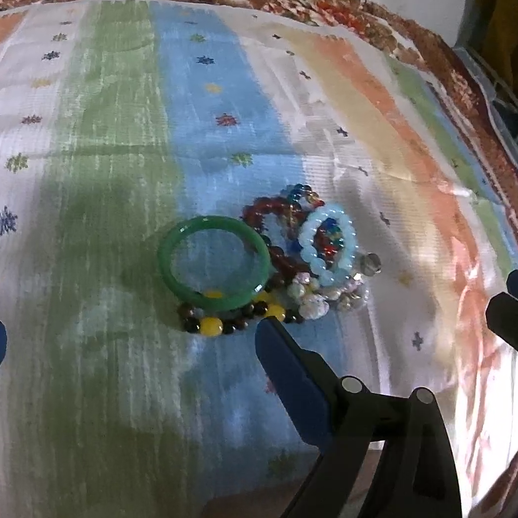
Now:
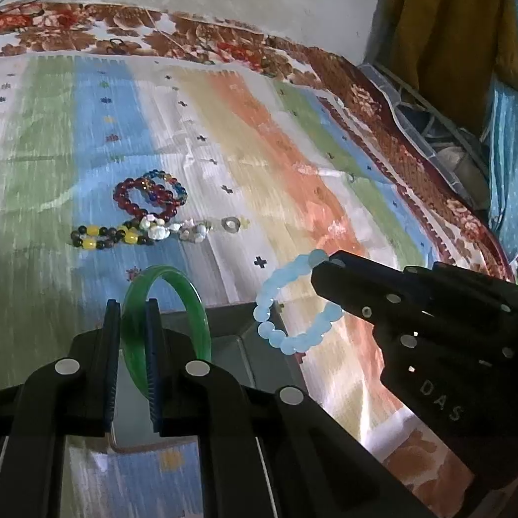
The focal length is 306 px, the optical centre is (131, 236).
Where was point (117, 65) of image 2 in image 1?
[206, 16]
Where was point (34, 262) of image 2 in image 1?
[118, 369]
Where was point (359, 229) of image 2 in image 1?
[487, 273]
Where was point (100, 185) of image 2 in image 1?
[219, 205]
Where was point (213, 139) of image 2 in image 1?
[353, 133]
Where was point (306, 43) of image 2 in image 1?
[402, 15]
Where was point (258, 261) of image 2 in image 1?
[416, 340]
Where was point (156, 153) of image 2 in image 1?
[295, 152]
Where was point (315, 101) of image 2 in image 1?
[425, 86]
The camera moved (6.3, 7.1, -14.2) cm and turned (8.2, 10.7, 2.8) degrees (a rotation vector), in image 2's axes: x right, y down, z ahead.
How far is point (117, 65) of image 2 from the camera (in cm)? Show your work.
Same point in image 1: (206, 16)
Lens distortion: too large to triangulate
Depth ≈ 61.9 cm
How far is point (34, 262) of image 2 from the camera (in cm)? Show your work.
Same point in image 1: (118, 369)
Lens distortion: too large to triangulate
Depth ≈ 29.1 cm
